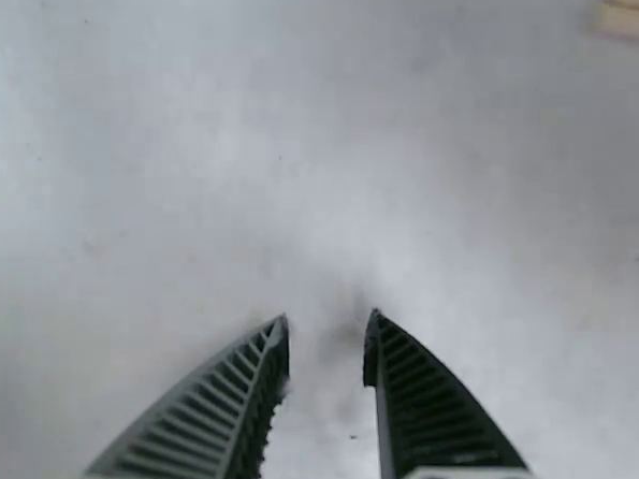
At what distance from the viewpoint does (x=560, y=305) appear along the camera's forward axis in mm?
129

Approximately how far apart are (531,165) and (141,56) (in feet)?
0.368

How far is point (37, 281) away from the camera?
0.501ft

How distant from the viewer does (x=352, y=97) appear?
132 mm

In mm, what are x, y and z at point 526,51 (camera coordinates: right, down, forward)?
(53, -48, 125)

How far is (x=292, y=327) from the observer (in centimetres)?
14.1

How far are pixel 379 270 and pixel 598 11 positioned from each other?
0.277 feet

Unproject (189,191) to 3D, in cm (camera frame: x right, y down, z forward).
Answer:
(-3.8, -1.4, 14.2)

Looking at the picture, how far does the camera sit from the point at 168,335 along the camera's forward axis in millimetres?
147

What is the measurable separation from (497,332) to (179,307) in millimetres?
92

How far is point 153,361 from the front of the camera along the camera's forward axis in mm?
149

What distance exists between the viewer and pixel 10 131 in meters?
0.149

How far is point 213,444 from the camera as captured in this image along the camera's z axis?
90mm

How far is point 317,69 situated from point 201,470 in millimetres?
102

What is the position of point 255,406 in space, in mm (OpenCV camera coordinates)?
(-13, 35, 101)

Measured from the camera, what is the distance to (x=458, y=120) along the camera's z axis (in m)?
0.129

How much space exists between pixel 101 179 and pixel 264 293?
0.060 metres

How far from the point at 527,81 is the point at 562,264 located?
48mm
